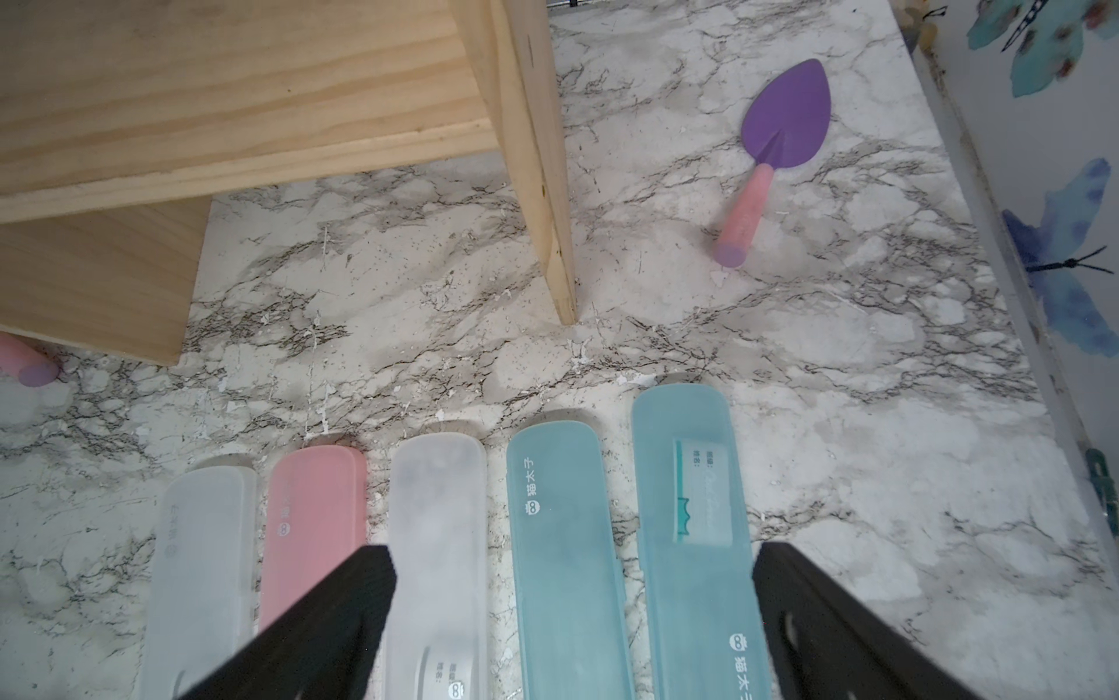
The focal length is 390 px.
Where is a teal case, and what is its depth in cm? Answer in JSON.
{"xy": [565, 557], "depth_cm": 29.0}
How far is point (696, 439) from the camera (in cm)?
29.4
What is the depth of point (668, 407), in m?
0.307
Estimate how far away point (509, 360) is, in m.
0.341
